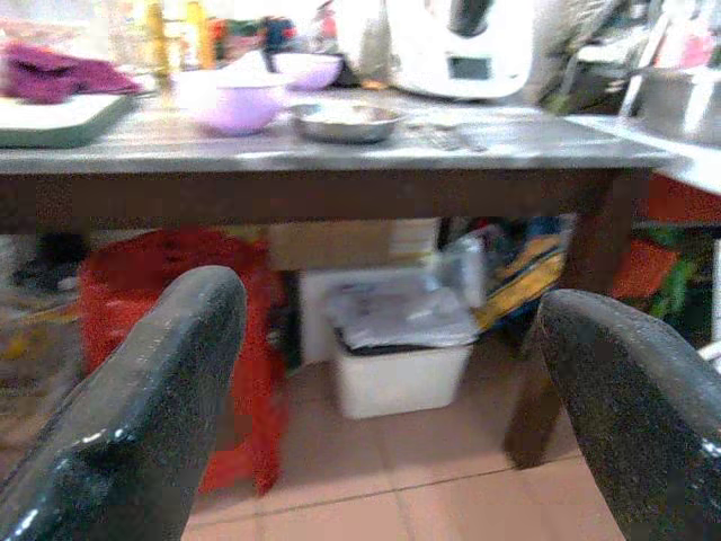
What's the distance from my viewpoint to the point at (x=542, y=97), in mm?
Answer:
About 1246 millimeters.
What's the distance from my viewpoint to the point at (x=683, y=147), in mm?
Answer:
About 733 millimeters.
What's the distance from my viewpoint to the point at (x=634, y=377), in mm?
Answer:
About 69 millimeters.
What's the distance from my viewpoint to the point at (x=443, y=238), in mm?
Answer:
About 1310 millimeters.
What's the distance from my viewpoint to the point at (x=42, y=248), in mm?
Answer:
About 1072 millimeters.
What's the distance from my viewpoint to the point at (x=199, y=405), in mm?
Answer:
About 75 millimeters.
